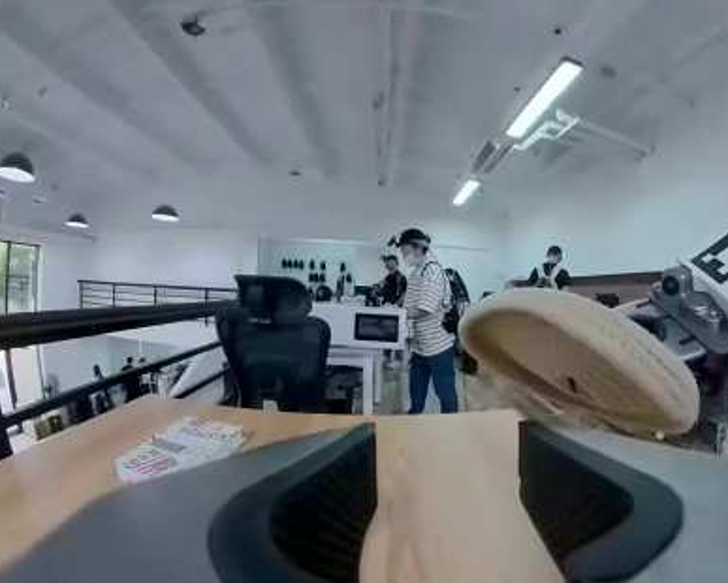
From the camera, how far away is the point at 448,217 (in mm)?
5584

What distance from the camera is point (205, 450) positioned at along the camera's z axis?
538 mm

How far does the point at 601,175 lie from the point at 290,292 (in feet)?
12.639

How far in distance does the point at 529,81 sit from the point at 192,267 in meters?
6.634

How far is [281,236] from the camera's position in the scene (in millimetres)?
5853

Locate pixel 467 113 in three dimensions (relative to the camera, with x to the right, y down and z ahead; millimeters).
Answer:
(1187, -2246, 3040)

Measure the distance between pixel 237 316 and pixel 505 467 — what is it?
1089 millimetres

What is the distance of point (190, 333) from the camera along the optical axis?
5.944 meters

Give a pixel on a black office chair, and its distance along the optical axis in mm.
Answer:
(273, 348), 1170 mm

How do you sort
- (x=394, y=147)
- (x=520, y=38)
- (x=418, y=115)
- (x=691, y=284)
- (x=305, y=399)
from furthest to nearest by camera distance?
(x=394, y=147)
(x=418, y=115)
(x=520, y=38)
(x=305, y=399)
(x=691, y=284)

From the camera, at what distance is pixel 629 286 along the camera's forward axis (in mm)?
2275

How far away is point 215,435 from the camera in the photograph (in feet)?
1.972

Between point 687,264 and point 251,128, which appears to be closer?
point 687,264

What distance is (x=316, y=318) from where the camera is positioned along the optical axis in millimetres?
1135

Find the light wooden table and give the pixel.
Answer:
[27, 514]

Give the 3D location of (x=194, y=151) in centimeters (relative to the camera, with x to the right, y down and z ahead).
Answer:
(-343.8, -267.0, 518.1)

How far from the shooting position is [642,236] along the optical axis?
206.0cm

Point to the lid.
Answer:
(580, 360)

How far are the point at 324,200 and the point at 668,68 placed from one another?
5.705m

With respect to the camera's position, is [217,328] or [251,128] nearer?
[217,328]
